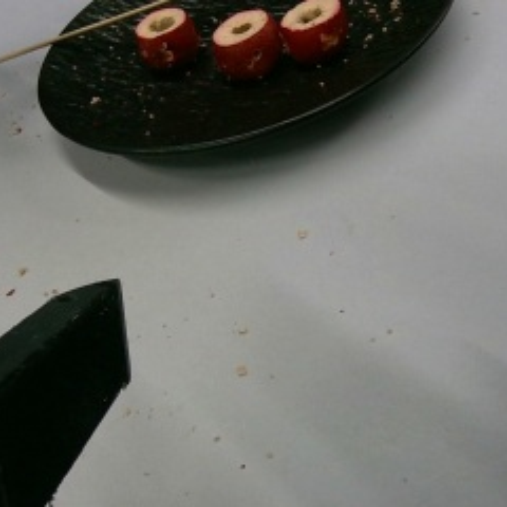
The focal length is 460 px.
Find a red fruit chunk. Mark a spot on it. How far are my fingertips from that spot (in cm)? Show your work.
Where the fingertips would meet: at (339, 279), depth ~ 11.2 cm
Red fruit chunk: at (167, 39), depth ~ 21.4 cm
Forward = object depth - fingertip depth = 21.4 - 11.2 = 10.2 cm
Right of the fingertips ~ -7.2 cm
Down from the fingertips ~ -10.7 cm
Straight-line distance = sqrt(forward**2 + right**2 + down**2) = sqrt(10.2**2 + (-7.2)**2 + (-10.7)**2) = 16.4 cm
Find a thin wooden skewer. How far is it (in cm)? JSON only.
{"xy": [20, 53], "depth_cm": 30.1}
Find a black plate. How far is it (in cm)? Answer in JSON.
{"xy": [125, 110], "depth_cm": 20.3}
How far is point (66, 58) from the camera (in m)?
0.24
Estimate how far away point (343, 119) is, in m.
0.19
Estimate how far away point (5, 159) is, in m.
0.23
